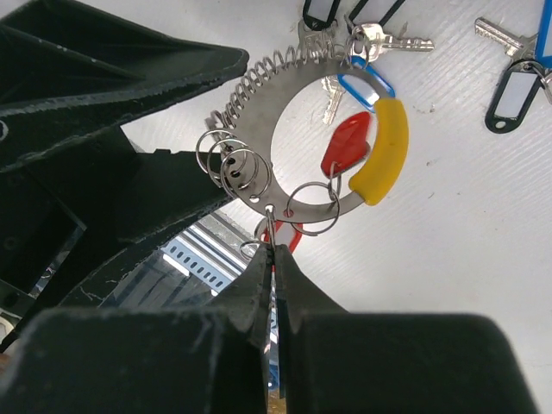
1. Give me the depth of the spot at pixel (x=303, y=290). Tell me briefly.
Roughly 0.091 m.
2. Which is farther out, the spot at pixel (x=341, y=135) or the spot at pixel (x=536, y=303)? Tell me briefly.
The spot at pixel (x=536, y=303), by depth.
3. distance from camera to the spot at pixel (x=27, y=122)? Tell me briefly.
Maybe 0.094 m.
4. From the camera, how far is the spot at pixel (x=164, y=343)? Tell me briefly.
Looks like 0.032 m.
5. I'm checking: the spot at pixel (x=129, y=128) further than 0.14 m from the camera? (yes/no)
Yes
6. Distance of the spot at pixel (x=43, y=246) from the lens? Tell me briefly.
0.139 m from the camera.
